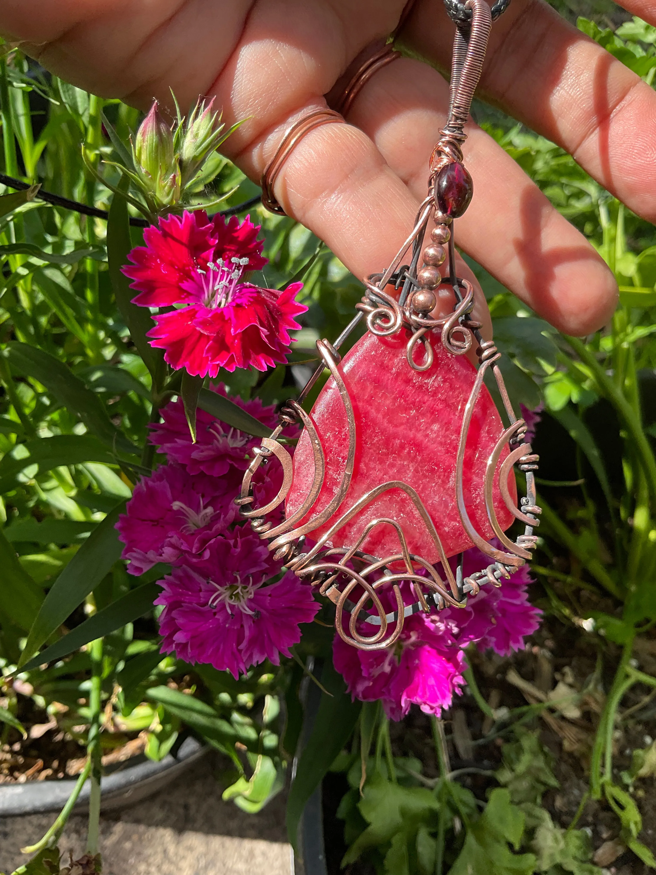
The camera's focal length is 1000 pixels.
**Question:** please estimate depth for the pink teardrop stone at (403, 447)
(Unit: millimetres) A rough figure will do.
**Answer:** roughly 155mm

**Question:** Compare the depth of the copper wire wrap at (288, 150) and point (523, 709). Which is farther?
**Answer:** point (523, 709)

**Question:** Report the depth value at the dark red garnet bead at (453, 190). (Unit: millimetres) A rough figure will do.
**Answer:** roughly 149mm

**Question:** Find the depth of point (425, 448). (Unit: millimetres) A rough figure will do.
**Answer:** roughly 155mm

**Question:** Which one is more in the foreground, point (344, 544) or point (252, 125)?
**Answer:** point (344, 544)

